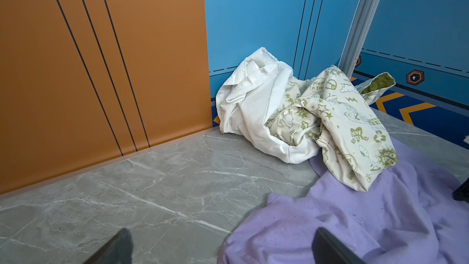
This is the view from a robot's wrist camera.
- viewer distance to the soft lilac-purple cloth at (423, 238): 28 centimeters.
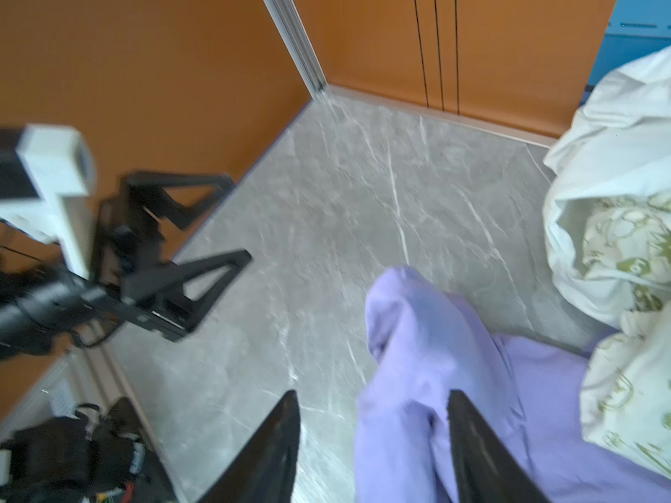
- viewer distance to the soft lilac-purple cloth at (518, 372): 33 centimeters.
